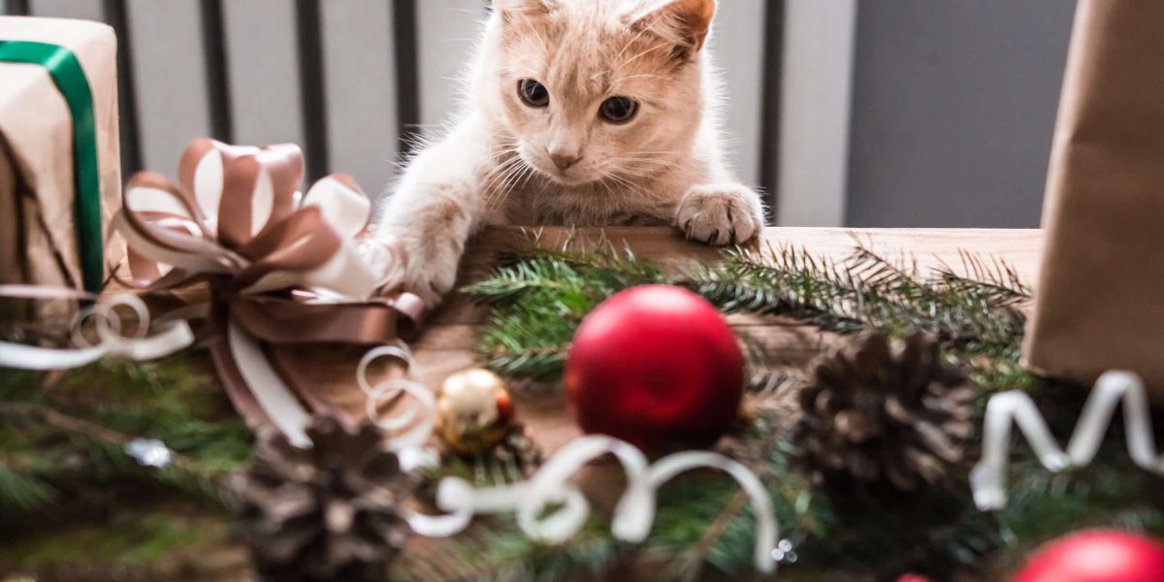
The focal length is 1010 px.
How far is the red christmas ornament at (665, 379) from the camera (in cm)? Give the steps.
Endpoints: (564, 371), (744, 371)
Actual span ≈ 8.7 cm
Apparent span = 744 - 564 = 180 px
Depth = focal length * actual span / apparent span = 1010 * 8.7 / 180 = 48.8 cm
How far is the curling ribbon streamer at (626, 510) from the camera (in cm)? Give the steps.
Endpoints: (409, 515), (772, 555)
Actual span ≈ 15.3 cm
Apparent span = sqrt((772 - 409)^2 + (555 - 515)^2) = 365 px
Depth = focal length * actual span / apparent span = 1010 * 15.3 / 365 = 42.3 cm
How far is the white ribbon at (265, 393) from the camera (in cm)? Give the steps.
Endpoints: (227, 330), (312, 445)
Actual span ≈ 7.9 cm
Apparent span = sqrt((312 - 227)^2 + (445 - 330)^2) = 143 px
Depth = focal length * actual span / apparent span = 1010 * 7.9 / 143 = 55.8 cm
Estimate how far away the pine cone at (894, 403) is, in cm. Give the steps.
Endpoints: (795, 423), (973, 423)
Actual span ≈ 7.9 cm
Apparent span = 973 - 795 = 178 px
Depth = focal length * actual span / apparent span = 1010 * 7.9 / 178 = 44.8 cm
